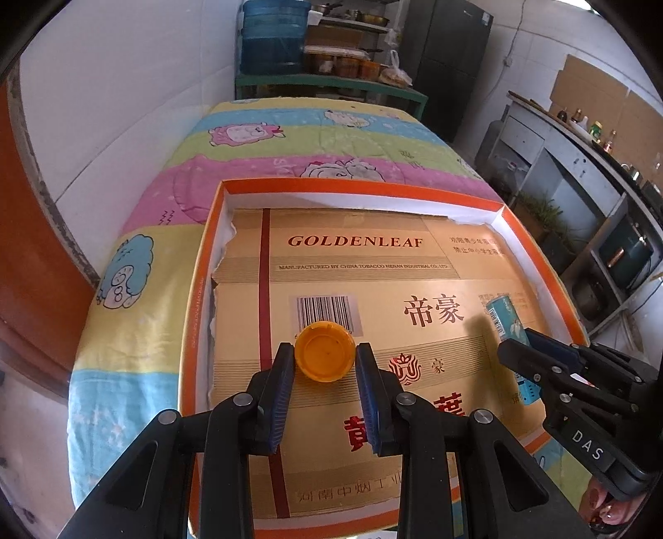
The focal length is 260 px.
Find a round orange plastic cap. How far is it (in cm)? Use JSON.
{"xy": [323, 347], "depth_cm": 12.5}
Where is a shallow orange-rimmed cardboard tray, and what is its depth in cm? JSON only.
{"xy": [274, 193], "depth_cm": 20.0}
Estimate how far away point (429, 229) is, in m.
0.227
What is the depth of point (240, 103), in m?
0.458
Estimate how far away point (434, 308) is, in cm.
16.7
